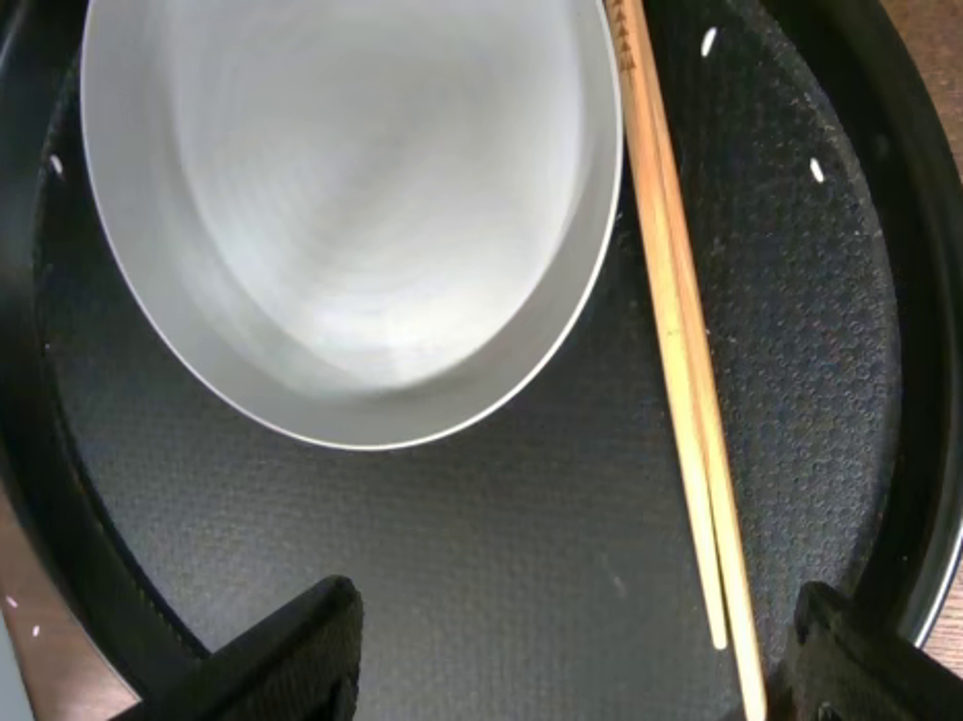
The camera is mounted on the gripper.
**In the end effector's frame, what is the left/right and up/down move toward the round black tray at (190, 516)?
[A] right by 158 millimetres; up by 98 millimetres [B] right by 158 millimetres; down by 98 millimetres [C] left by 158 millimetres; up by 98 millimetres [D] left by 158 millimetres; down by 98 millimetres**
D

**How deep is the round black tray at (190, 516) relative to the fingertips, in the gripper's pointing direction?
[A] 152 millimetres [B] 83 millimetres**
A

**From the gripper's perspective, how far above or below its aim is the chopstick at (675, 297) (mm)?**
up by 13 millimetres

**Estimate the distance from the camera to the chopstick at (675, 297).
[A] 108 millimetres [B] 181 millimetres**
B

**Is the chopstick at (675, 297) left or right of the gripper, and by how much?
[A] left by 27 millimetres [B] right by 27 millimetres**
B

